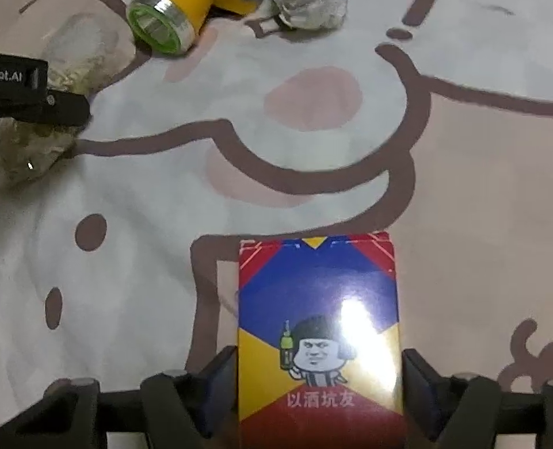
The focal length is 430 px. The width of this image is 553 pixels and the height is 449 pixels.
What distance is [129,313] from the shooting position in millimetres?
185

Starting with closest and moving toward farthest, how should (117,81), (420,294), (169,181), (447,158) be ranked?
(420,294) < (447,158) < (169,181) < (117,81)

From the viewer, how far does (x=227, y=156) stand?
0.20 metres

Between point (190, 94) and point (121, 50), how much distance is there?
0.278 feet

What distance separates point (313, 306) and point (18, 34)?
0.34 meters

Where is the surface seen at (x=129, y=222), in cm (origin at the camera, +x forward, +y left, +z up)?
(20.4, 7.3, 0.1)

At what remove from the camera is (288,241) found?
0.15m

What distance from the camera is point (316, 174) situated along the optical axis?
192 millimetres

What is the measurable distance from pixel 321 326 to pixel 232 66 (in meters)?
0.17

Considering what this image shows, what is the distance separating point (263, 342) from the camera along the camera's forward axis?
0.434 feet

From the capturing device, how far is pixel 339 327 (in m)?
0.13

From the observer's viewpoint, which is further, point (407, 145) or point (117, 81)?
point (117, 81)

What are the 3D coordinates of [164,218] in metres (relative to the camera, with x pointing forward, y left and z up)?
(0.199, 0.053, 0.003)

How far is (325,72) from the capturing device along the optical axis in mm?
216

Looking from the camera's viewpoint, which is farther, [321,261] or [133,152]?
[133,152]

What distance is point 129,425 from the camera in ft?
0.29

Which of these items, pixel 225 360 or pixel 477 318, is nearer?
pixel 225 360

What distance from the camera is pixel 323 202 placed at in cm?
18.5

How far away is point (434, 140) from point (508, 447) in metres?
0.14

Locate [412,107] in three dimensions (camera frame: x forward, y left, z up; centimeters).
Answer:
(19.7, -6.5, 5.8)

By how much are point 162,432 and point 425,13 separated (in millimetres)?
247

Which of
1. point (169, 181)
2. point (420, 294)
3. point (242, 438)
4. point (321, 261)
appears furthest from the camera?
point (169, 181)

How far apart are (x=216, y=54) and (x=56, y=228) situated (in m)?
0.14
